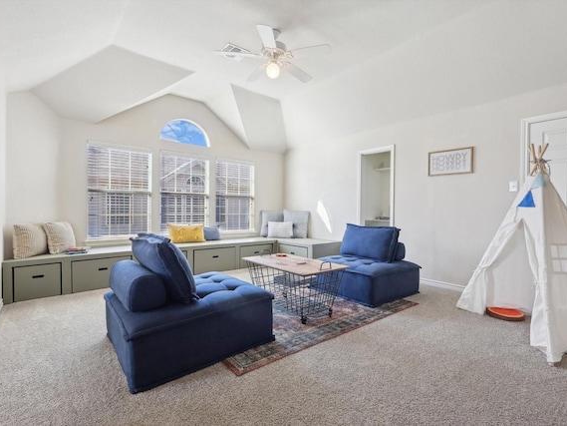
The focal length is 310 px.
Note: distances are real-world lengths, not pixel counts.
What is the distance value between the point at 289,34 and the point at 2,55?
9.05 ft

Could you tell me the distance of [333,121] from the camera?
216 inches

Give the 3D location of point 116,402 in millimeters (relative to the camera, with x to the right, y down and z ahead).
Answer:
(-956, 1083, 1808)

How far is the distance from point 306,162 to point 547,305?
4.80 metres

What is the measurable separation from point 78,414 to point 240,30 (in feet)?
11.8

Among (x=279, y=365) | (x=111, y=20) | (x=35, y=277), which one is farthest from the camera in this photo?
(x=35, y=277)

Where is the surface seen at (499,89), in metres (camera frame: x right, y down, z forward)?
(2.58, -1.47, 3.64)

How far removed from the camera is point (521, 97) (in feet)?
11.8

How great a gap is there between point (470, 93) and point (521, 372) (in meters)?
3.22

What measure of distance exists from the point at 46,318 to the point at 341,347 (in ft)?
9.54

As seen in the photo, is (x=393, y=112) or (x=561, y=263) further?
(x=393, y=112)

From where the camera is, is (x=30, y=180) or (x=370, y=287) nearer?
(x=370, y=287)

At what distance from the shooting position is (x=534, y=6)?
9.18 ft

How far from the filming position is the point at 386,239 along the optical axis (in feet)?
13.1

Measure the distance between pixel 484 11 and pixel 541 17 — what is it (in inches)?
19.4

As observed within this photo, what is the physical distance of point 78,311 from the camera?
3385mm

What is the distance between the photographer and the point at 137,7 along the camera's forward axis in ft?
9.93

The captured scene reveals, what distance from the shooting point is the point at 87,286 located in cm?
422

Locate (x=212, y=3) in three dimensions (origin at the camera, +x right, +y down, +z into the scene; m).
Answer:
(-0.67, -1.98, 2.97)

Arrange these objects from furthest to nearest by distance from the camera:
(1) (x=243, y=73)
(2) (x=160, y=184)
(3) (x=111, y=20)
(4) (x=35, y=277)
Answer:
(2) (x=160, y=184) > (1) (x=243, y=73) > (4) (x=35, y=277) > (3) (x=111, y=20)

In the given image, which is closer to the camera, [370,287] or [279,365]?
[279,365]

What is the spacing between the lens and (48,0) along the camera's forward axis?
2321 millimetres

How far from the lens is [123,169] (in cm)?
520
